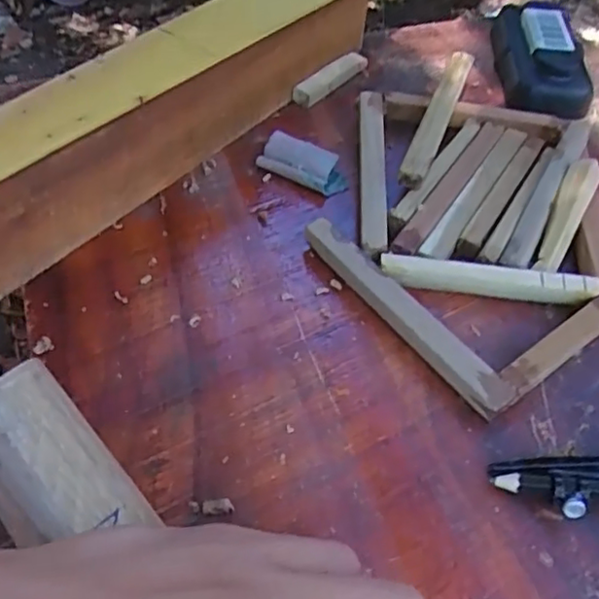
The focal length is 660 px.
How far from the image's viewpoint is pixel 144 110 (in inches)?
11.87

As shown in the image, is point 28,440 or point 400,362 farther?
point 400,362

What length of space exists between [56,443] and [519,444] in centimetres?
17.5

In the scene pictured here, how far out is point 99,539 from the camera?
0.193 m

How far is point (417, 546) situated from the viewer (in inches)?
9.11

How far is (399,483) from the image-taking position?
248 mm

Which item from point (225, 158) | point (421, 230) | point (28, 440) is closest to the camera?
point (28, 440)

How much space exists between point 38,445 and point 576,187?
276 mm

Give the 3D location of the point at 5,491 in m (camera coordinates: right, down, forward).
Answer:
(-0.099, 0.064, 0.220)

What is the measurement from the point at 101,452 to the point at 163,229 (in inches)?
5.19

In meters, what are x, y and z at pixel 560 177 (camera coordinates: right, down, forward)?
(0.136, -0.064, 0.344)

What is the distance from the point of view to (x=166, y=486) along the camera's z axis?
0.243 m

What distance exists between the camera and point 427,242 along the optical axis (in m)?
0.315

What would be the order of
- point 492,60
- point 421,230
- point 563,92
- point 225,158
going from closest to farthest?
point 421,230 → point 225,158 → point 563,92 → point 492,60

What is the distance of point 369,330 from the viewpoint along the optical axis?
29.4 centimetres

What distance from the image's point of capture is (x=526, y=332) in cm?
29.7

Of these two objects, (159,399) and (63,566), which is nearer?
(63,566)

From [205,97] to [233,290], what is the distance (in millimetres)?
106

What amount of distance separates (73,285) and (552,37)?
0.346 meters

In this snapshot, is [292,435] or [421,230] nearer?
[292,435]

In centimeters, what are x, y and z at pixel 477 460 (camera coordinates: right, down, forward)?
(7.0, 6.3, 25.7)

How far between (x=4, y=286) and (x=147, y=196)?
3.32 inches

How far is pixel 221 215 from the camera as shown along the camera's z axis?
0.337m
